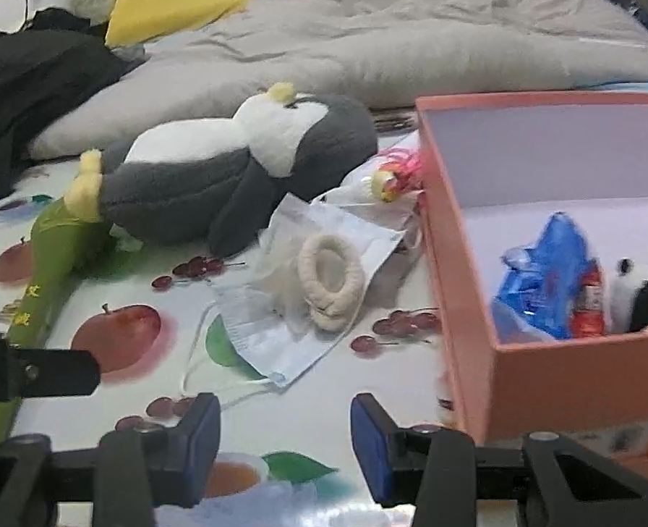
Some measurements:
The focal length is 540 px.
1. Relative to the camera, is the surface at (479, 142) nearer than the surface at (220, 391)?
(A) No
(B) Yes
(A) No
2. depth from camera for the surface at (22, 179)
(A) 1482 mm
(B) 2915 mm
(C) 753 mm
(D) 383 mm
(C) 753 mm
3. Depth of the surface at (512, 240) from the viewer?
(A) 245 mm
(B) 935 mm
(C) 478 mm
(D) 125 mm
(C) 478 mm
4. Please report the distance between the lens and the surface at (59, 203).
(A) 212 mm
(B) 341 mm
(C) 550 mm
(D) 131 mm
(C) 550 mm
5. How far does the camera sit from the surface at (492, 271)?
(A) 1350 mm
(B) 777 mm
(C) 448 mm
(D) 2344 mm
(C) 448 mm
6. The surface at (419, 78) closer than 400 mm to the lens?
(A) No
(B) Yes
(A) No
